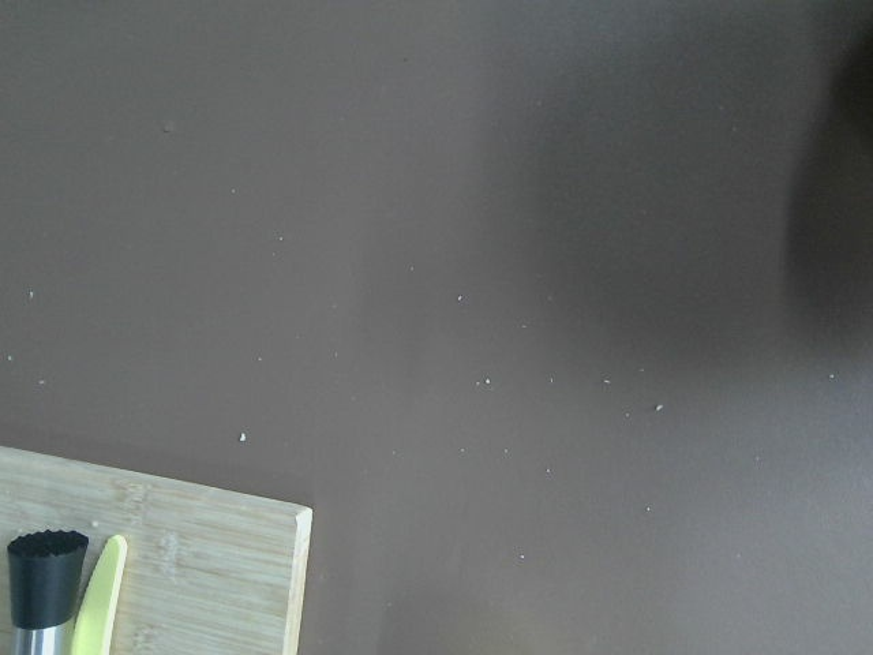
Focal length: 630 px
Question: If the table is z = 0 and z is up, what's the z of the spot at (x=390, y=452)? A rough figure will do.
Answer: Approx. 0.00 m.

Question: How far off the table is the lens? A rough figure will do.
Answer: Approx. 0.29 m.

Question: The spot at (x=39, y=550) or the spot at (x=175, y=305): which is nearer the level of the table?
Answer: The spot at (x=175, y=305).

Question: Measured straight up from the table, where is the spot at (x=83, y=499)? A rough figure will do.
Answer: Approx. 0.02 m.

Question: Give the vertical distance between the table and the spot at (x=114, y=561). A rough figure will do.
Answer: Approx. 0.02 m.

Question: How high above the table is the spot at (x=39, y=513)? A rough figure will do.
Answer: Approx. 0.02 m.

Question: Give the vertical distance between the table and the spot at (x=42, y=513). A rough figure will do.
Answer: Approx. 0.02 m.

